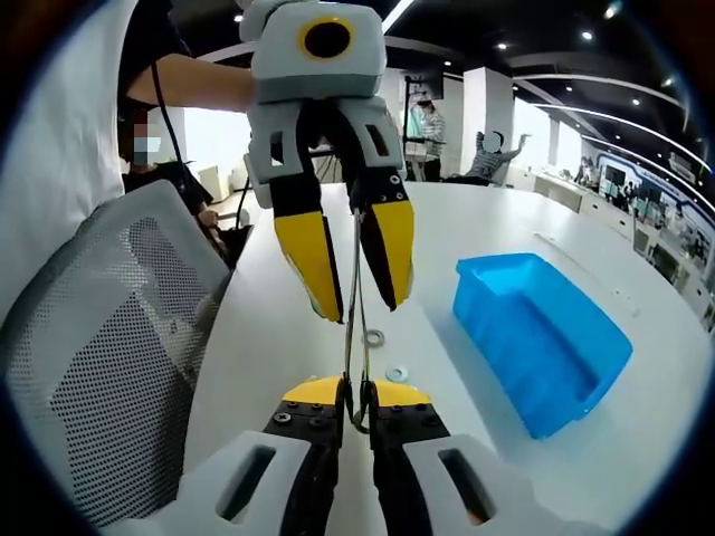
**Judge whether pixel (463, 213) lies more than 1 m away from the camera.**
nope

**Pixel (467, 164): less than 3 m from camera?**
nope

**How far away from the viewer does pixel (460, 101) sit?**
3.29 m

